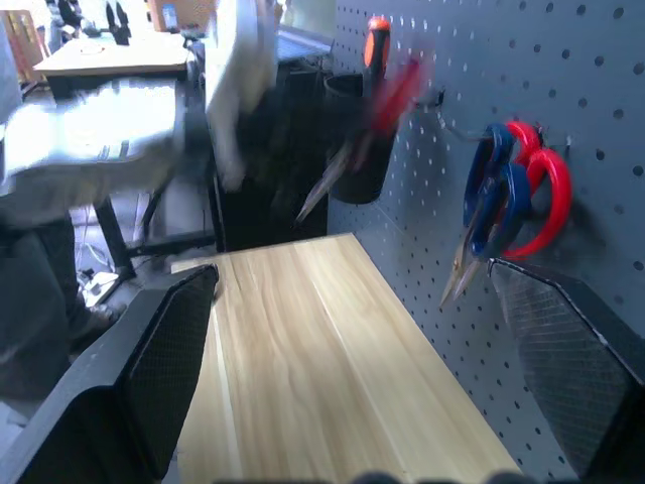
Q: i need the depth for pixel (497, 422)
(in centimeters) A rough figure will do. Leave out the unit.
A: 37
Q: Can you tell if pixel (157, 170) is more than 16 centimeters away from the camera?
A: yes
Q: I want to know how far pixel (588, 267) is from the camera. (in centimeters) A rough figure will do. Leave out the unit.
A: 25
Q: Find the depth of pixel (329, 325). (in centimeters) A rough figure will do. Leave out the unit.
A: 48
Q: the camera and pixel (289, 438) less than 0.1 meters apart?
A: no
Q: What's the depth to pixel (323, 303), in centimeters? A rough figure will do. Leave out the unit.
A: 51
